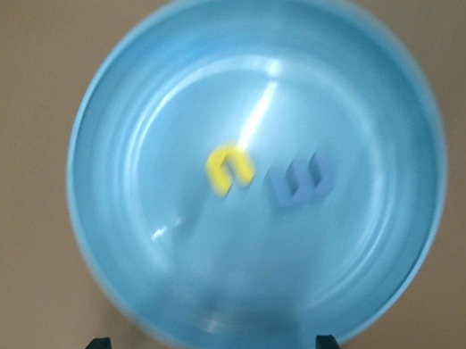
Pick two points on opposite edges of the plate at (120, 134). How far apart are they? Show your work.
Physical size: about 19.7 cm
Edge pixels: (67, 182), (445, 182)
Apparent size = 445 - 67 = 378 px
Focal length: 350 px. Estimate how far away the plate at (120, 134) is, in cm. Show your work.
Distance = focal length * physical size / apparent size = 350 * 19.7 / 378 = 18.2 cm
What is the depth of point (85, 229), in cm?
18.8
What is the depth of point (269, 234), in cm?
20.4
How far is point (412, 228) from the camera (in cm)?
18.9
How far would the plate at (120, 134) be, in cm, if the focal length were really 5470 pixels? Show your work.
Distance = focal length * physical size / apparent size = 5470 * 19.7 / 378 = 285.1 cm
